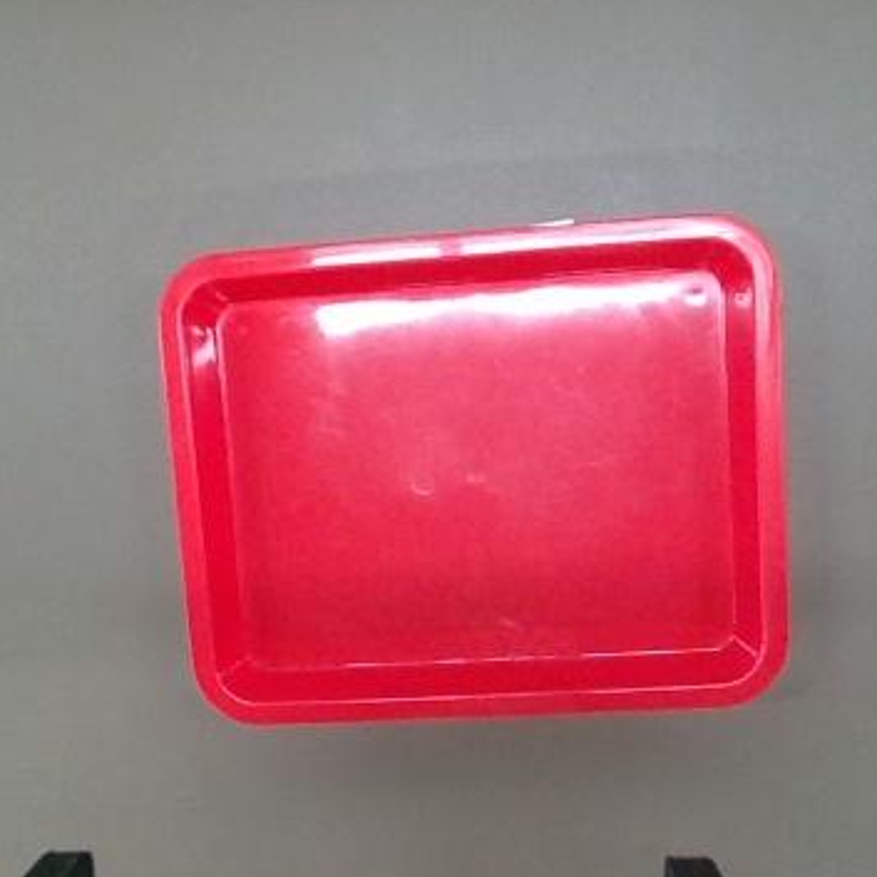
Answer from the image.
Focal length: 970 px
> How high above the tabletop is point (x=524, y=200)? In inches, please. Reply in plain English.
Relative to the tabletop, the height of point (x=524, y=200) is 0.0 inches.
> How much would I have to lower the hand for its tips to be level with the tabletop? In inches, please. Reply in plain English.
The fingertips are 15.5 inches off the tabletop.
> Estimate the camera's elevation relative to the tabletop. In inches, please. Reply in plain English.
The camera is 21.5 inches above the tabletop.
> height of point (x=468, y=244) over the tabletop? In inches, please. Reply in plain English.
Point (x=468, y=244) is 0.8 inches above the tabletop.
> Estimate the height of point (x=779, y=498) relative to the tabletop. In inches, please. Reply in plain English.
Relative to the tabletop, the height of point (x=779, y=498) is 1.0 inches.
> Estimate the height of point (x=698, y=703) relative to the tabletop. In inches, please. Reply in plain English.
Point (x=698, y=703) is 1.0 inches above the tabletop.
